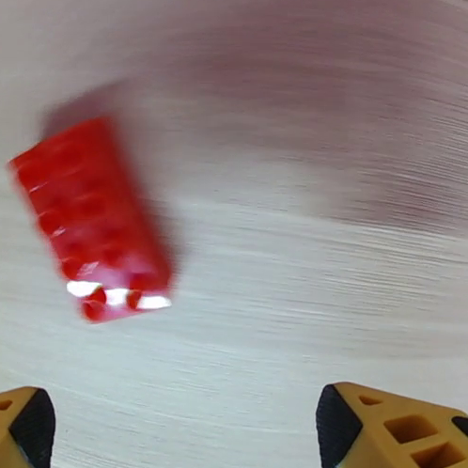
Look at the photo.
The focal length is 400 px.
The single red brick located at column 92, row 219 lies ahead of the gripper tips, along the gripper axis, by 4.8 cm.
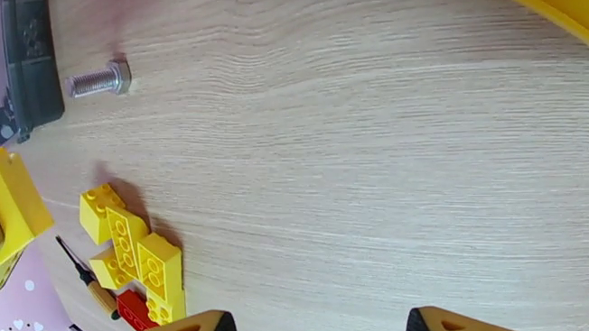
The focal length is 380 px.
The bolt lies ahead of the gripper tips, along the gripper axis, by 16.7 cm.
